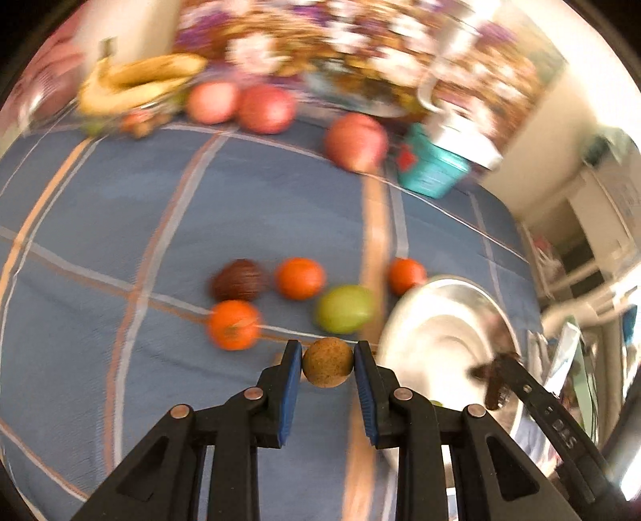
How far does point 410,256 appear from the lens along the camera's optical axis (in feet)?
0.867

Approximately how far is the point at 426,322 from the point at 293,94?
0.354 metres

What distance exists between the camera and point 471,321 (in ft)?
0.877

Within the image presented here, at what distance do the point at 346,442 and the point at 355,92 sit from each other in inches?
16.57

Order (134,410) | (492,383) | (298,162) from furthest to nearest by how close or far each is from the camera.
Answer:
(298,162), (492,383), (134,410)

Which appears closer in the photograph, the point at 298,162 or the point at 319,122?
the point at 298,162

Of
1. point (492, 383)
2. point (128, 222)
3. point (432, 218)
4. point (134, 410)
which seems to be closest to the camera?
point (134, 410)

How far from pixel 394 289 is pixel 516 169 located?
1.572 feet

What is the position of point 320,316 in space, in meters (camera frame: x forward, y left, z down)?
(0.193, 0.003, 0.028)

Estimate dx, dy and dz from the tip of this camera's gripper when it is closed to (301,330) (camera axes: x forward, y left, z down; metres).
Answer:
(0.069, 0.019, 0.005)

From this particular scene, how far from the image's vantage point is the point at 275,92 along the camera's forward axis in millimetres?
241

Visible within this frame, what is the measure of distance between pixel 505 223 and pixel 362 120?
0.412m

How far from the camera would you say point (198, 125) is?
24.9 centimetres

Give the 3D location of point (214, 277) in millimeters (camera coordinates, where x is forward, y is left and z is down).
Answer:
(175, 84, -3)

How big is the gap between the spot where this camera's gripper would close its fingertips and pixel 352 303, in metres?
0.066

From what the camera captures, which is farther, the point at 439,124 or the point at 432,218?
the point at 432,218

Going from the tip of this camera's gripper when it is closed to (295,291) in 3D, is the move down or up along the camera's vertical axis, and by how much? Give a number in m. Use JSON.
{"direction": "up", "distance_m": 0.027}

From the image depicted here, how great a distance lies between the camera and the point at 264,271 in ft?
0.681

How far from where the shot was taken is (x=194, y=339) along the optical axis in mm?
167

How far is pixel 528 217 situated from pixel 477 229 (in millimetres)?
306

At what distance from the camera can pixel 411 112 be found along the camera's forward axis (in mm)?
292

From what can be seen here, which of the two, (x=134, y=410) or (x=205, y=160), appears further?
(x=205, y=160)

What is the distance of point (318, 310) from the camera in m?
0.196

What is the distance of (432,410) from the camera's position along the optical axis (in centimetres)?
6.5

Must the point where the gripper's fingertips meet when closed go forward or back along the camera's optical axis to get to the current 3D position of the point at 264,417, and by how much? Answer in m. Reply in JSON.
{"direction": "back", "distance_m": 0.061}

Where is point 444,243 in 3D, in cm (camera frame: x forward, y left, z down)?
(30.0, -16.2, -5.1)

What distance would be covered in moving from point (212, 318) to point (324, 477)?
15.5 cm
